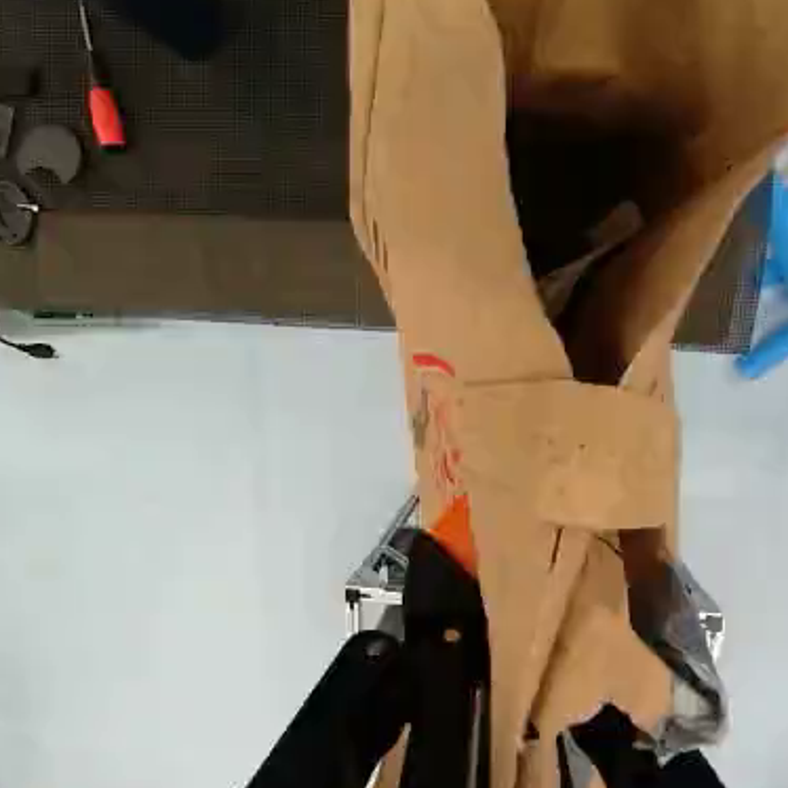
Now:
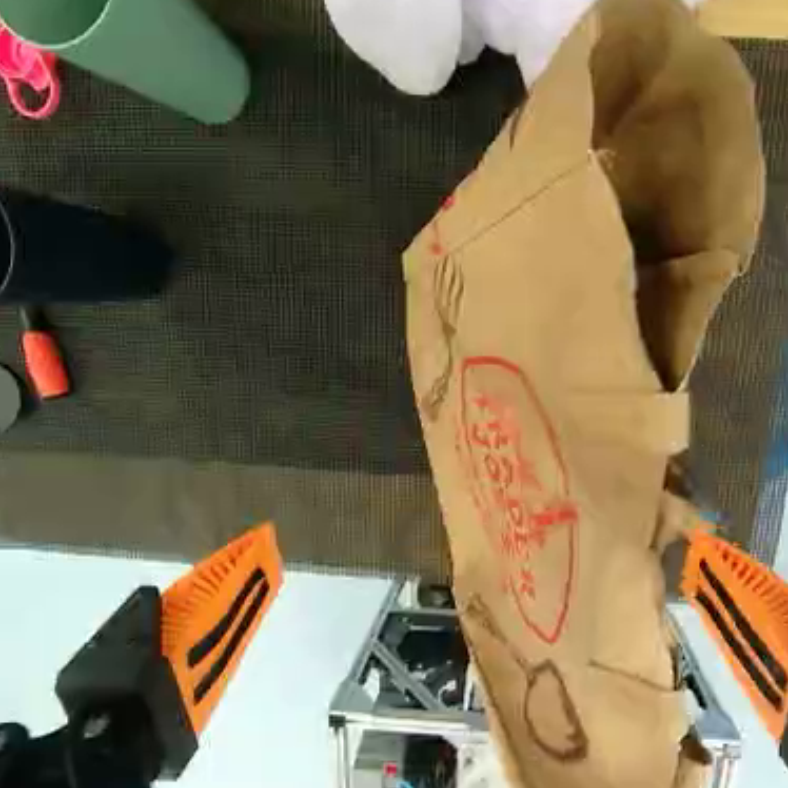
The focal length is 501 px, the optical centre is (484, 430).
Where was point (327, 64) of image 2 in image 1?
out of view
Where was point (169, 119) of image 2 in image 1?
out of view
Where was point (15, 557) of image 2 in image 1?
[33, 458]
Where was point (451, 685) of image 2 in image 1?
hidden
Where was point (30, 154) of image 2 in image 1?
out of view
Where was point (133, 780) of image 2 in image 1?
on the gripper
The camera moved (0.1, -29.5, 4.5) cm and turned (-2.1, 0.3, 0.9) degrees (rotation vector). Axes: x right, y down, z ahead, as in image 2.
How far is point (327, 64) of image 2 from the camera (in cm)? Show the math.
In image 1: out of view, so can't triangulate
Depth ≈ 42.2 cm
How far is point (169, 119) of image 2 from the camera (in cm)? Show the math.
In image 1: out of view, so can't triangulate
Depth ≈ 44.0 cm
